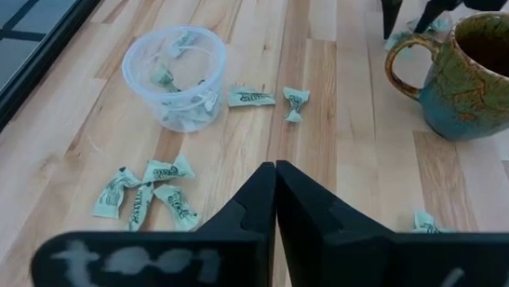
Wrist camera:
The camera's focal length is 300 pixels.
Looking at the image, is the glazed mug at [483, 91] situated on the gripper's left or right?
right
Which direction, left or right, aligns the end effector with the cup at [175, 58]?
left
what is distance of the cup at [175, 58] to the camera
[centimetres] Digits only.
35.9
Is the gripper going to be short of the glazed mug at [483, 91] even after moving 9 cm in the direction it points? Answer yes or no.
Yes
